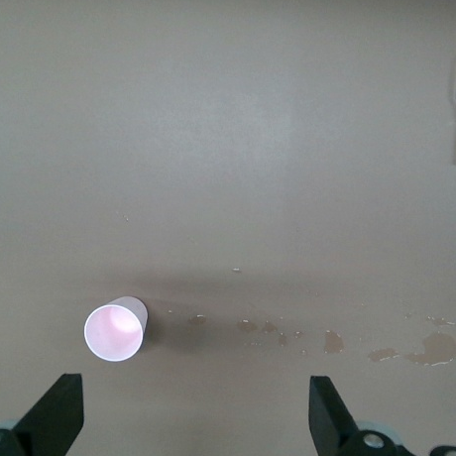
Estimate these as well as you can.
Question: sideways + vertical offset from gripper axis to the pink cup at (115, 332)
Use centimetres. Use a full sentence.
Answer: The in-plane displacement from the gripper axis to the pink cup at (115, 332) amounts to 14.6 cm left and 10.9 cm down.

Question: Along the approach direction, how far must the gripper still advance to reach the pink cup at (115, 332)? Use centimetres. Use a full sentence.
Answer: Projected onto the approach axis, the distance from the fingertips to the pink cup at (115, 332) comes to 38.9 cm.

